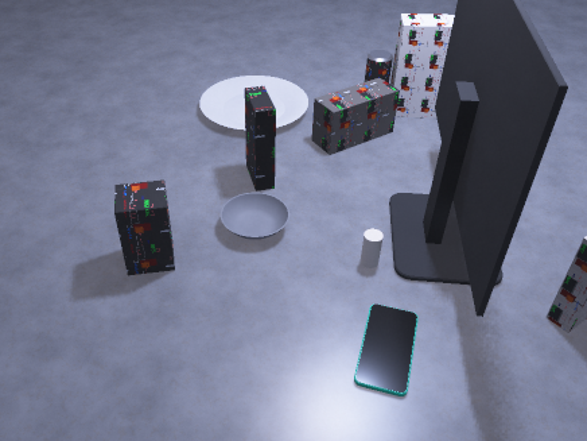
The box @ (260, 136) appears at a camera distance of 41.8 in.
The cylinder @ (372, 248) lies at a distance from the phone @ (387, 349) of about 6.9 in.
The distance from the box @ (260, 136) to the spot at pixel (413, 76) is 16.5 in.
Between the monitor @ (481, 136) and the cylinder @ (372, 248), the object deeper in the scene is the cylinder.
The camera's distance to the phone @ (387, 349) comes out to 33.8 in.
The depth of the spot at pixel (284, 407) is 31.0 in.
